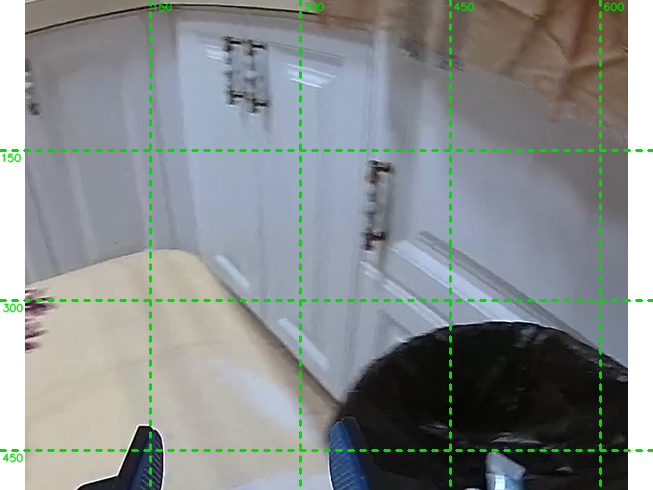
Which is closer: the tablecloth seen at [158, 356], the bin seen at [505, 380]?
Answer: the tablecloth
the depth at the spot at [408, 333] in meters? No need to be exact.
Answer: 0.63m
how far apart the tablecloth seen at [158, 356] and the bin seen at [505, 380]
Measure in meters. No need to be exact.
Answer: 0.28m
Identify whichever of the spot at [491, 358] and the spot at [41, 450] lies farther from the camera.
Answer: the spot at [491, 358]
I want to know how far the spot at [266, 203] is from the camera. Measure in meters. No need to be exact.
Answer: 0.84m
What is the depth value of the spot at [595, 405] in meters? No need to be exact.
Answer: 0.34m
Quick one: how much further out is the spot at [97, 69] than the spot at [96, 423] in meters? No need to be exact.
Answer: 0.68m
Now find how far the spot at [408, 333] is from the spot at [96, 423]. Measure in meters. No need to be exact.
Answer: 0.49m
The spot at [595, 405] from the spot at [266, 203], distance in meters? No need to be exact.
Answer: 0.63m
